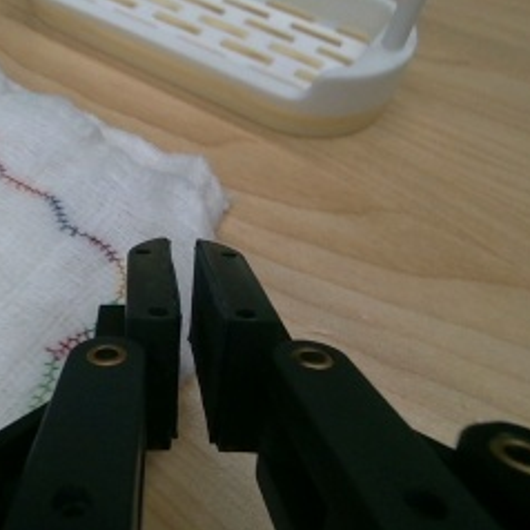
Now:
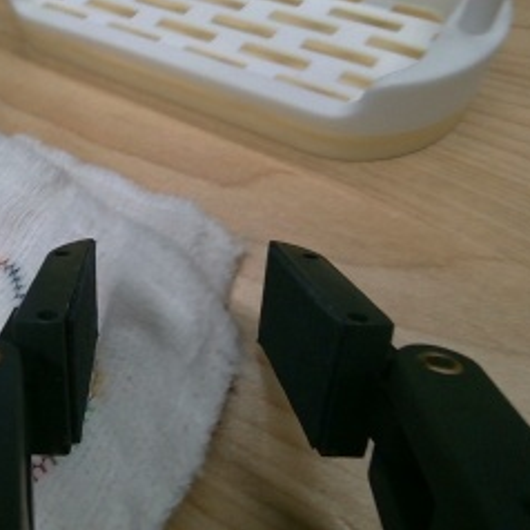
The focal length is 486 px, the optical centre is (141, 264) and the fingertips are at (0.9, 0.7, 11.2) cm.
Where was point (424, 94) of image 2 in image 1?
[356, 87]
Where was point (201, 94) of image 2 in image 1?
[188, 74]
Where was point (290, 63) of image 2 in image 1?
[259, 59]
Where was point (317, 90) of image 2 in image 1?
[279, 79]
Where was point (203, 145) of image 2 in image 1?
[186, 114]
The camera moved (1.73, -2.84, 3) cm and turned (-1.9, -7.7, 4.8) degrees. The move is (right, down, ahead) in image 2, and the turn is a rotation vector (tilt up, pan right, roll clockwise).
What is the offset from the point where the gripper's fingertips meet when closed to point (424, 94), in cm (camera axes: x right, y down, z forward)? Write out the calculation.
Same point in image 1: (356, 87)
Lens distortion: small
With the camera's turn undone = (356, 87) rotated by (1.9, 7.7, -4.8) degrees = (425, 33)
Shift in y = 33 - 94 = -61 px
Pixels from centre = 33 - 264 = -231 px
Depth = (focal length · move down - pixels from centre · move ahead) / shift = (486 · (-2.84) - (-231) · 3) / (-61) = (-1380.24 - (-693)) / (-61) = -687.24 / (-61) = 11.3 cm
Right of the camera = (x - centre x) · depth / focal length = (424 - 141) · 11.3 / 486 = 6.6 cm
Down from the camera = (y - centre y) · depth / focal length = (94 - 264) · 11.3 / 486 = -4.0 cm
Offset = (right, down, depth) - fingertips = (6.6, -4.0, 11.3) - (0.9, 0.7, 11.2) = (5.7, -4.7, 0.1) cm
Between the fingers? no
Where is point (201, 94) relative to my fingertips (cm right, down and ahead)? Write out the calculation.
Same point in image 1: (188, 74)
Lens distortion: small
With the camera's turn undone = (188, 74) rotated by (1.9, 7.7, -4.8) degrees = (239, 45)
Shift in y = 45 - 94 = -49 px
Pixels from centre = 45 - 264 = -219 px
Depth = (focal length · move down - pixels from centre · move ahead) / shift = (486 · (-2.84) - (-219) · 3) / (-49) = (-1380.24 - (-657)) / (-49) = -723.24 / (-49) = 14.8 cm
Right of the camera = (x - centre x) · depth / focal length = (201 - 141) · 14.8 / 486 = 1.8 cm
Down from the camera = (y - centre y) · depth / focal length = (94 - 264) · 14.8 / 486 = -5.2 cm
Offset = (right, down, depth) - fingertips = (1.8, -5.2, 14.8) - (0.9, 0.7, 11.2) = (0.9, -5.9, 3.6) cm
Between the fingers? no
